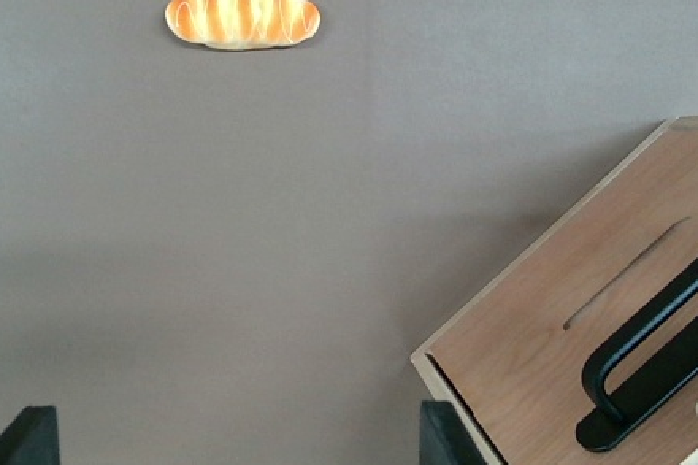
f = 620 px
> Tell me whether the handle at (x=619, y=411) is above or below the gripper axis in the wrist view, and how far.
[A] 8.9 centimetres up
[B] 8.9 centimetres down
[B]
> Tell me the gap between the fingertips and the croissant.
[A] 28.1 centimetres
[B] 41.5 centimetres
[B]
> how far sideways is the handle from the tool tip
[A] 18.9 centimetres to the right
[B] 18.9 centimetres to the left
[A]
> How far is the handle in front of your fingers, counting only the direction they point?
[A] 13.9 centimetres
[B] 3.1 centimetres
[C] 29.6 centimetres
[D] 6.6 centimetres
[A]
